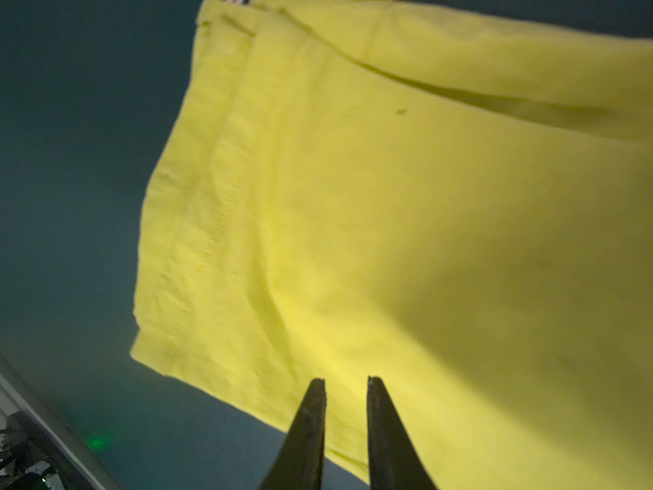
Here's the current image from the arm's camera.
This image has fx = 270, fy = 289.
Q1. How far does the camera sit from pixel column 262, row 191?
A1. Roughly 154 mm.

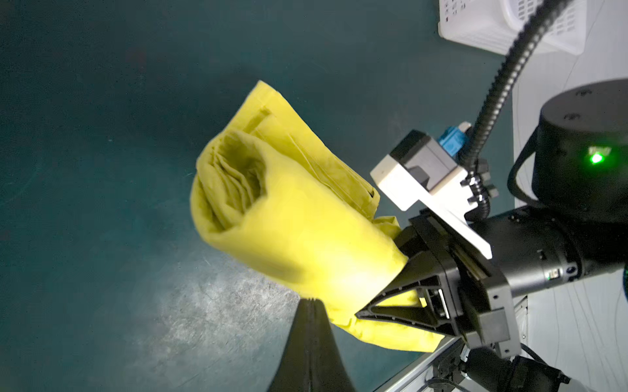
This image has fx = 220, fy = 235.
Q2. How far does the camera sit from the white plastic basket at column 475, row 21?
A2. Roughly 312 mm.

